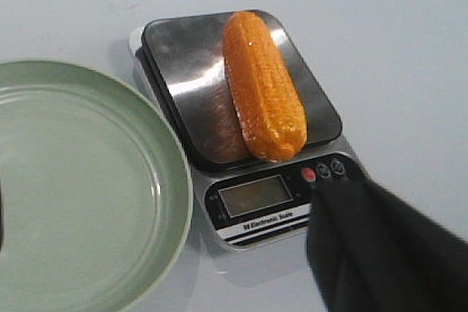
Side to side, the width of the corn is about 4.4cm.
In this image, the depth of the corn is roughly 38.1cm.
